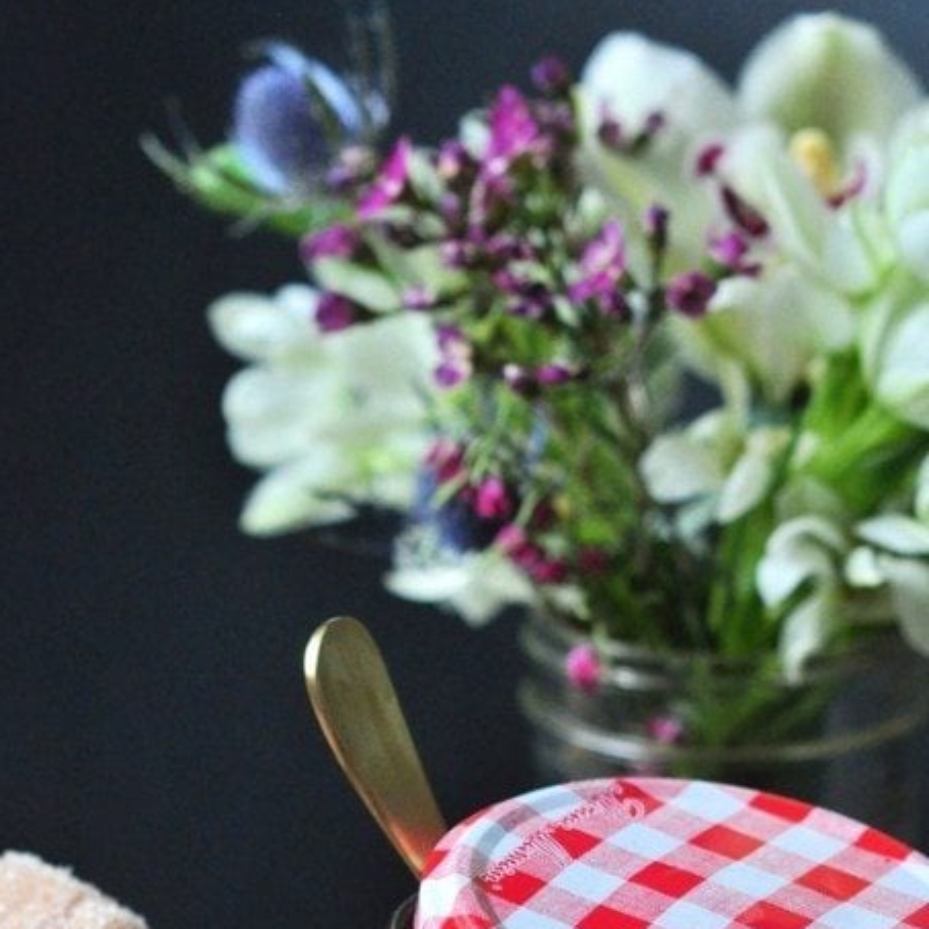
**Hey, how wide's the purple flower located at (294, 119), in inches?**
approximately 1.0 in

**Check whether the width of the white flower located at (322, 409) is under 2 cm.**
no

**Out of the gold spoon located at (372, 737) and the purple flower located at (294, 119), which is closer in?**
the gold spoon

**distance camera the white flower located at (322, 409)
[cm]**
approximately 70.5 cm

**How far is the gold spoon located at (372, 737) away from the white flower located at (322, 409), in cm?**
approximately 19.3 cm

